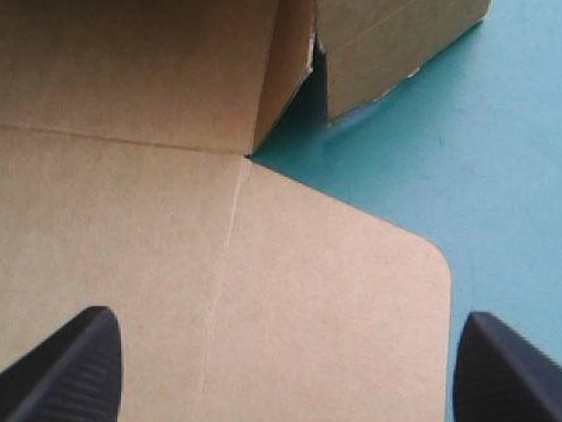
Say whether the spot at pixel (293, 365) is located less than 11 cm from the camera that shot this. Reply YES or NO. NO
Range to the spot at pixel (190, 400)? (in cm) 26.5 cm
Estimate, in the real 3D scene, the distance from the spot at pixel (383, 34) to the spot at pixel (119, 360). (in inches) 7.0 in
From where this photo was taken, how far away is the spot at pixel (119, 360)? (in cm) 12.1 cm
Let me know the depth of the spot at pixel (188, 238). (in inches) 11.2 in
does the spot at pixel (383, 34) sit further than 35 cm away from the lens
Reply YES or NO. NO
